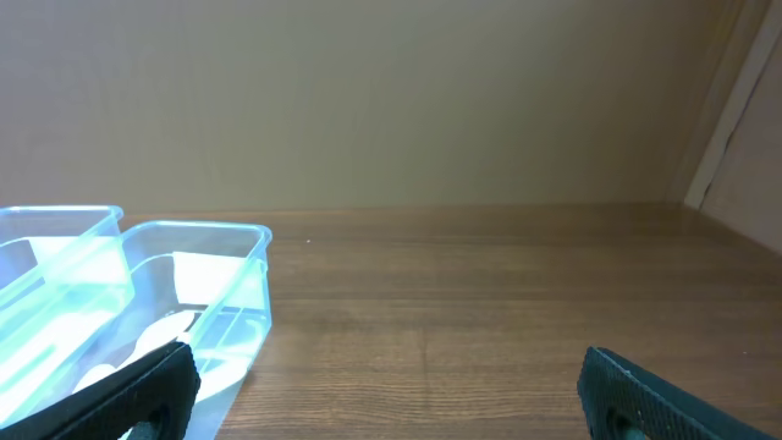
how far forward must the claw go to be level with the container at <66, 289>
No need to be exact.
Around 20 centimeters to go.
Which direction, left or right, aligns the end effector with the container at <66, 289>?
It's left for the container at <66, 289>.
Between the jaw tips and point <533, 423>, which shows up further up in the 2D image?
In the 2D image, the jaw tips appear further up.
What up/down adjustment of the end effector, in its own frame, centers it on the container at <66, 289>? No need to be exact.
Move 12 centimeters down.
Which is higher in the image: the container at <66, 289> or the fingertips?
In the image, the container at <66, 289> appears higher than the fingertips.
